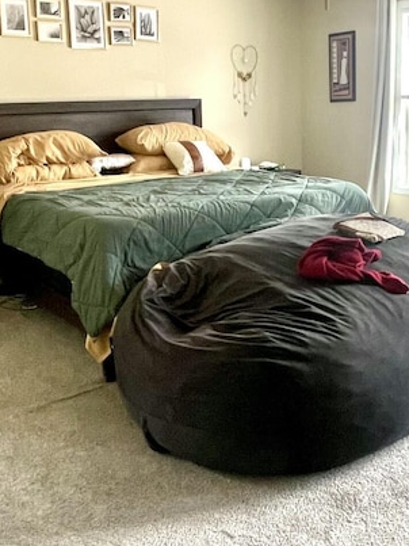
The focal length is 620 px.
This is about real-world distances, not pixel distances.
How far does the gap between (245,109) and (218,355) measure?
13.6 ft

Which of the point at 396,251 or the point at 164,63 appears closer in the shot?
the point at 396,251

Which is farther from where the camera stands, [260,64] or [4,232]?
[260,64]

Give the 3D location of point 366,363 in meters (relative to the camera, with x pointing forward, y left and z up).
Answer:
(2.23, -0.58, -0.32)

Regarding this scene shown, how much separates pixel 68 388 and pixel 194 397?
1.07 meters

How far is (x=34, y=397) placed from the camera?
120 inches

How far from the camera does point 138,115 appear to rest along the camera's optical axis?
17.0 feet

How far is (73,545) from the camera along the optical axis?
2065mm

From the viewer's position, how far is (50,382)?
319 centimetres

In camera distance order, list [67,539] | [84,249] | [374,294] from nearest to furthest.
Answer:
1. [67,539]
2. [374,294]
3. [84,249]

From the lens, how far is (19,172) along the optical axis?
14.2 ft

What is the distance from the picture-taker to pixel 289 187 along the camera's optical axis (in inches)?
155

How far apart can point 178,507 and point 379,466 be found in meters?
0.74

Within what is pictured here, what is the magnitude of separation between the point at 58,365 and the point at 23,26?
103 inches

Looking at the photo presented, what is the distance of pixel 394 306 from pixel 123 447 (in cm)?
120

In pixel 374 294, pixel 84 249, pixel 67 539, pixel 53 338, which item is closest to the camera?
pixel 67 539

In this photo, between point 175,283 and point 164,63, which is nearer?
point 175,283

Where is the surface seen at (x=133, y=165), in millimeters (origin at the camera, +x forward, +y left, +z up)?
(4796, 534, 828)

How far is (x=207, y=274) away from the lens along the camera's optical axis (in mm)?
2767

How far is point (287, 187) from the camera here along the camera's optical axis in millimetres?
3944

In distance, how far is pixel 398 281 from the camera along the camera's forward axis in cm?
258

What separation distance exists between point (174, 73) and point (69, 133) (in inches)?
48.1

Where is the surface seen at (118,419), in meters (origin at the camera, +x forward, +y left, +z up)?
(2.79, 0.35, -0.61)
